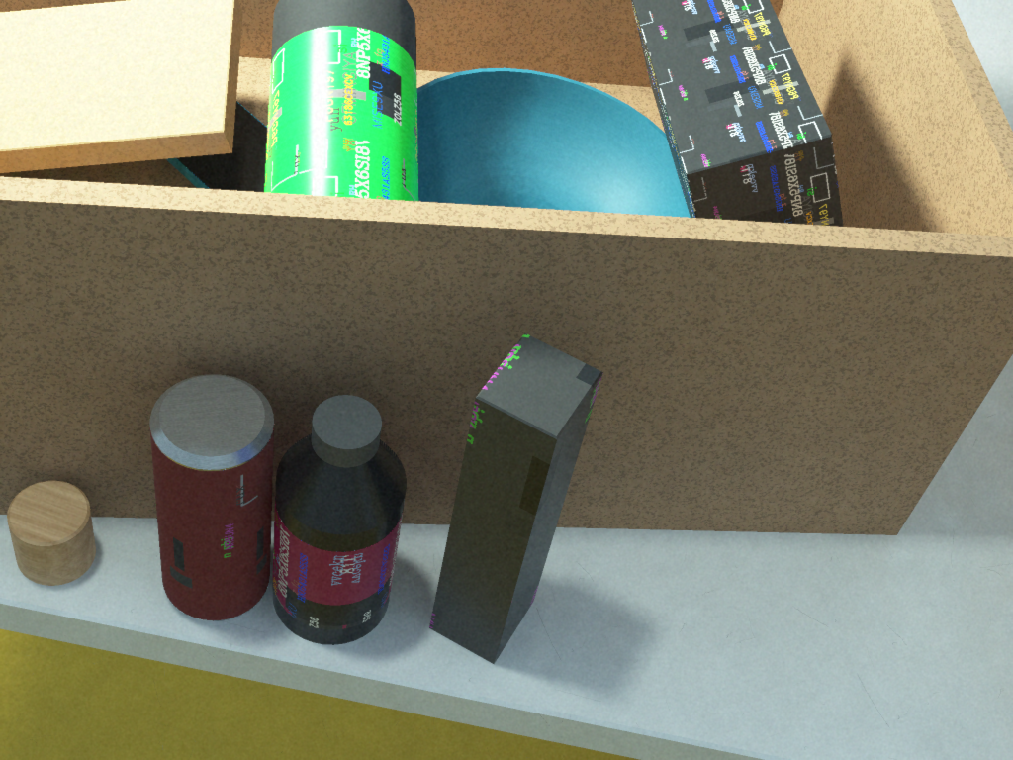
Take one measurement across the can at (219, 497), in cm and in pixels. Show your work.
Physical span ≈ 5.1 cm
Edges: (155, 497), (271, 497)
Span in the image = 271 - 155 = 116 px
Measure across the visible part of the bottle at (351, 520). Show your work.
Physical span ≈ 5.8 cm
Edges: (274, 517), (400, 522)
Span in the image = √((400 - 274)² + (522 - 517)²) = 126 px
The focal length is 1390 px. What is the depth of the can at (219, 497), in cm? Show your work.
Depth = focal length · physical span / span in the image = 1390 · 5.1 / 116 = 61.1 cm
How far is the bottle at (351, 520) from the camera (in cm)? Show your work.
Depth = focal length · physical span / span in the image = 1390 · 5.8 / 126 = 64.0 cm
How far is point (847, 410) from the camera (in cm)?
69.1
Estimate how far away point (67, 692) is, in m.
1.622
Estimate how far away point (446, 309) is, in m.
0.614
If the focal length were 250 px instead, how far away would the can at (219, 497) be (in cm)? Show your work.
Depth = focal length · physical span / span in the image = 250 · 5.1 / 116 = 11.0 cm
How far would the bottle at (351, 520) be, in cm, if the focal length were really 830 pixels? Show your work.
Depth = focal length · physical span / span in the image = 830 · 5.8 / 126 = 38.2 cm
